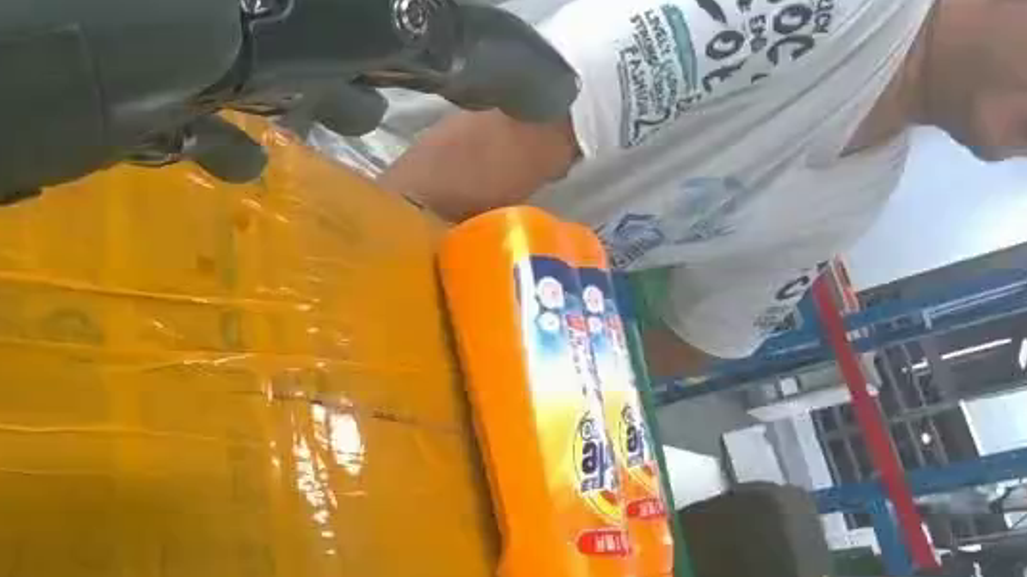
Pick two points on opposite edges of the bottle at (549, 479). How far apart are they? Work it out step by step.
Real size ≈ 6.8 cm
Opposite edges: (492, 491), (612, 468)
Size in the image = √((612 - 492)² + (491 - 468)²) = 122 px
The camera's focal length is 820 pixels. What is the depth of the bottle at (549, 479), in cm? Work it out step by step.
Distance from the camera = focal length · real size / size in the image = 820 · 6.8 / 122 = 45.7 cm
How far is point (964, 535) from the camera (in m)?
2.68
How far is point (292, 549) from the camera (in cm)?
32.9
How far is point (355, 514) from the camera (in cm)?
37.1
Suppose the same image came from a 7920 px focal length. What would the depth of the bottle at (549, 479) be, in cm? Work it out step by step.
Distance from the camera = focal length · real size / size in the image = 7920 · 6.8 / 122 = 441.4 cm
